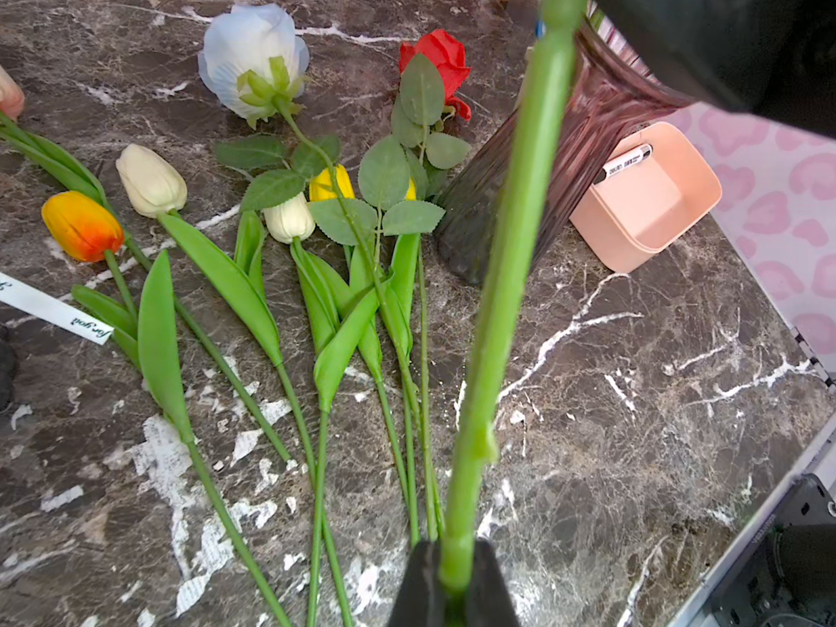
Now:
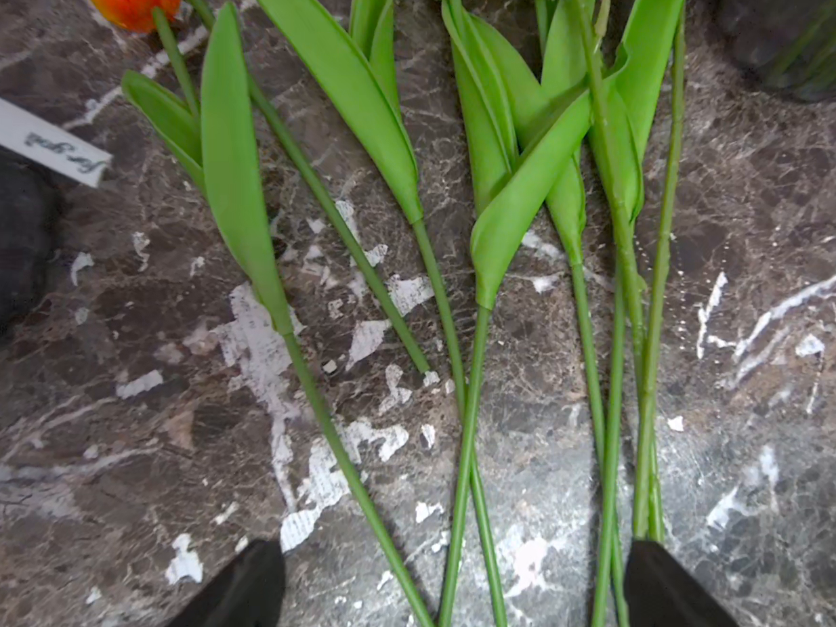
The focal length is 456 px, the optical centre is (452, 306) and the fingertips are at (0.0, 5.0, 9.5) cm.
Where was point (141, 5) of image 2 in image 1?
[100, 249]
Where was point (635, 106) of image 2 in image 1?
[401, 296]
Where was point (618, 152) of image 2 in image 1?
[395, 319]
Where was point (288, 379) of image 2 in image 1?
[186, 479]
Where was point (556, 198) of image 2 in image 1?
[363, 345]
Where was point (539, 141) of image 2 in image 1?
[350, 314]
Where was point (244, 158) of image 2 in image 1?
[168, 334]
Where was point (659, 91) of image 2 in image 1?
[413, 288]
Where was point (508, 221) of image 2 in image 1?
[336, 359]
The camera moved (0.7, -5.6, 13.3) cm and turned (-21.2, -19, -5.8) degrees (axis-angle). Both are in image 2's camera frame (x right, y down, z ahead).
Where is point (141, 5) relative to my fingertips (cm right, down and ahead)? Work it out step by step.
In image 1: (100, 249)
Lens distortion: small
With the camera's turn undone = (100, 249) rotated by (21.2, 19, 5.8) degrees = (287, 59)
Parallax in x = 287 - 141 = 146 px
Pixels from centre = 287 - 452 = -165 px
Depth = (focal length * move right - pixels from centre * move ahead) / parallax = (456 * 0.7 - (-165) * 13.3) / 146 = (319.2 - (-2194.5)) / 146 = 2513.7 / 146 = 17.2 cm
Right of the camera ~ -11.8 cm
Down from the camera ~ -10.7 cm
From the fingertips = (right, down, depth) - fingertips = (-11.8, -10.7, 17.2) - (0.0, 5.0, 9.5) = (-11.8, -15.7, 7.7) cm
Between the fingers? no
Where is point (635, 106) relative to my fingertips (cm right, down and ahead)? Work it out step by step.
In image 1: (401, 296)
Lens distortion: small
With the camera's turn undone = (401, 296) rotated by (21.2, 19, 5.8) degrees = (569, 117)
Parallax in x = 569 - 635 = -66 px
Pixels from centre = 569 - 452 = 117 px
Depth = (focal length * move right - pixels from centre * move ahead) / parallax = (456 * 0.7 - 117 * 13.3) / (-66) = (319.2 - 1556.1) / (-66) = -1236.9 / (-66) = 18.7 cm
Right of the camera ~ 7.6 cm
Down from the camera ~ -7.7 cm
From the fingertips = (right, down, depth) - fingertips = (7.6, -7.7, 18.7) - (0.0, 5.0, 9.5) = (7.6, -12.7, 9.2) cm
Between the fingers? no
